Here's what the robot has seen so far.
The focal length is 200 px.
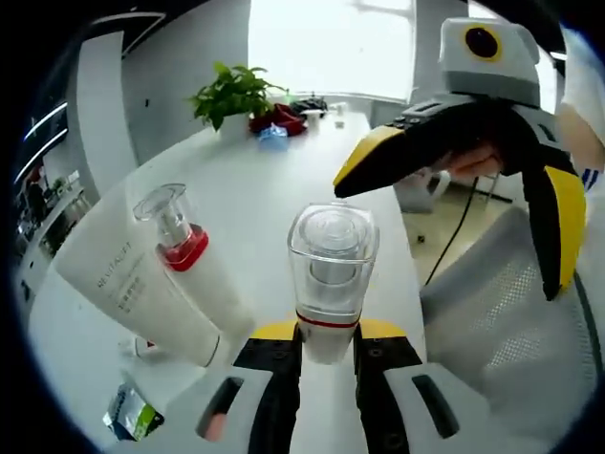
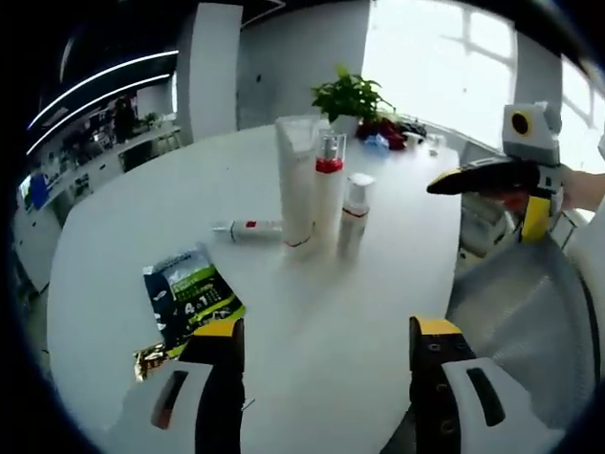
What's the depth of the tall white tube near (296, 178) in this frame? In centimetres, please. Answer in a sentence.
From the viewpoint of this photo, the tall white tube near (296, 178) is 20.9cm away.
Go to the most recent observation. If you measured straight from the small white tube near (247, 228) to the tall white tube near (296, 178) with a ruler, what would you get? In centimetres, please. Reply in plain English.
Straight-line distance, the small white tube near (247, 228) to the tall white tube near (296, 178): 12.9cm.
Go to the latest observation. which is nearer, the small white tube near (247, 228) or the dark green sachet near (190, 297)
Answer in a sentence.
For the small white tube near (247, 228) versus the dark green sachet near (190, 297), closer to the camera is the dark green sachet.
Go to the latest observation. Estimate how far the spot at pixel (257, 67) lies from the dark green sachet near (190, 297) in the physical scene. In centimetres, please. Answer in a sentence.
The straight-line distance between the dark green sachet near (190, 297) and the spot at pixel (257, 67) is 341.0cm.
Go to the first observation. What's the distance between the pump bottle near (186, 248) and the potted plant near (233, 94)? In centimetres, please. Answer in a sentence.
The pump bottle near (186, 248) and the potted plant near (233, 94) are 74.2cm apart.
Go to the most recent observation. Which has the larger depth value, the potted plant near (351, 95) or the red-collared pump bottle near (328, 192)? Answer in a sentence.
Depth comparison of the potted plant near (351, 95) and the red-collared pump bottle near (328, 192): the farther is the potted plant.
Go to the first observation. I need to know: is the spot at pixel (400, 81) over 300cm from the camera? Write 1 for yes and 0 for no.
0
